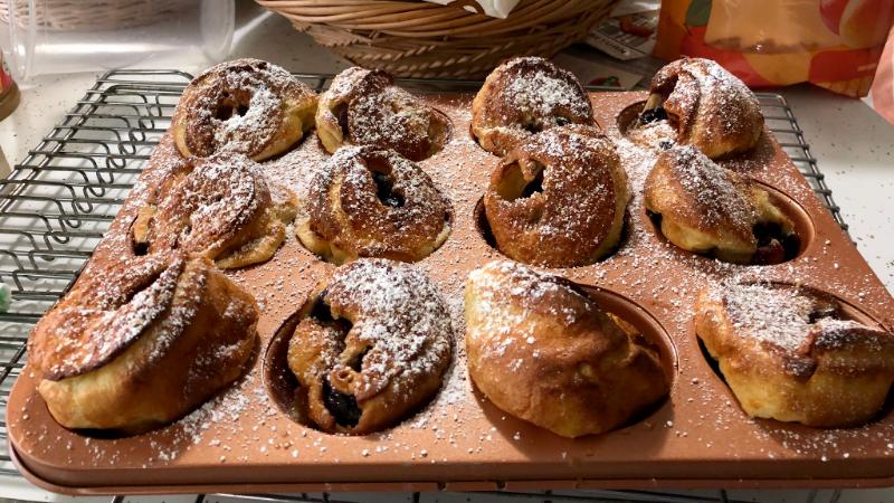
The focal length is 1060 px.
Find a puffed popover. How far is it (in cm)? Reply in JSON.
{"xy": [557, 353], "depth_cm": 35.0}
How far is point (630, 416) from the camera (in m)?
0.359
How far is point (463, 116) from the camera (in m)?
0.520
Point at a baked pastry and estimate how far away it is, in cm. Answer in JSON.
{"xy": [140, 340], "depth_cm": 35.3}
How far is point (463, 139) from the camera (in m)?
0.502
